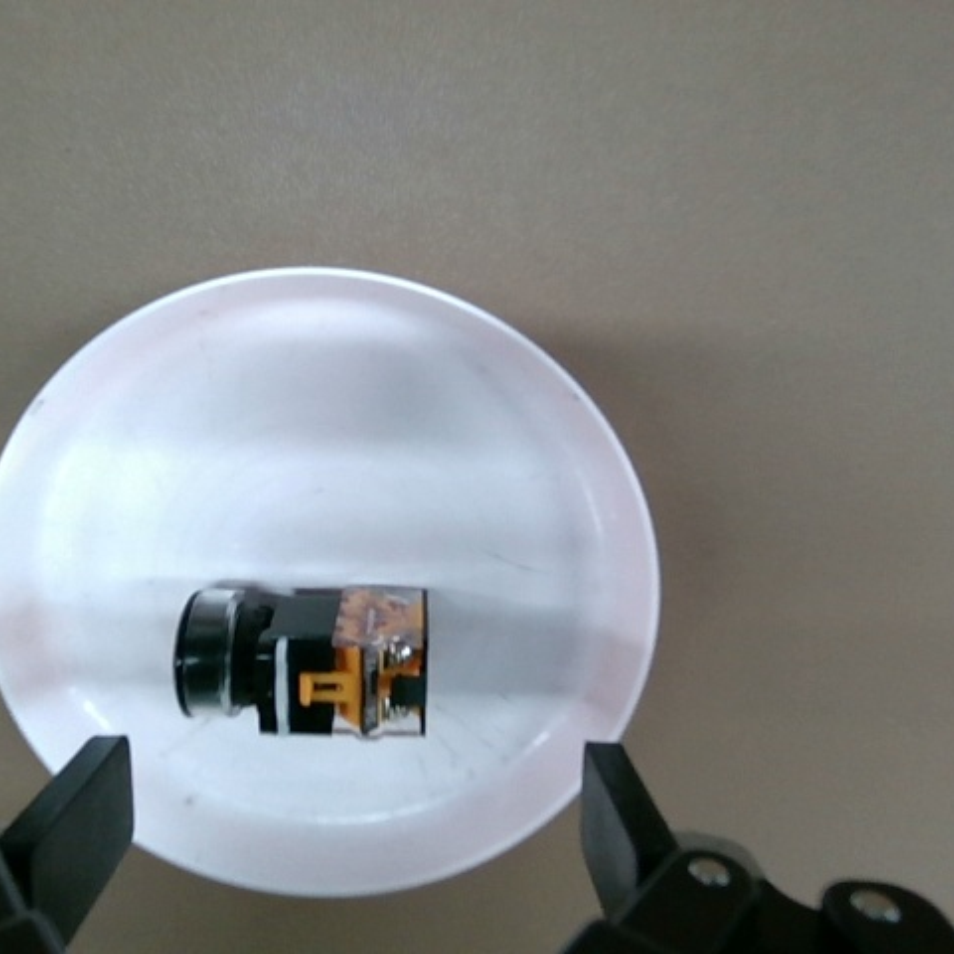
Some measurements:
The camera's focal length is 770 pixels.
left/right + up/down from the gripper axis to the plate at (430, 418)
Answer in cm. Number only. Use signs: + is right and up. 1.6, 7.1
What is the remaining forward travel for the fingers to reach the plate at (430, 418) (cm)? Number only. 5.5
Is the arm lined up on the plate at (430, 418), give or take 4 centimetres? nope
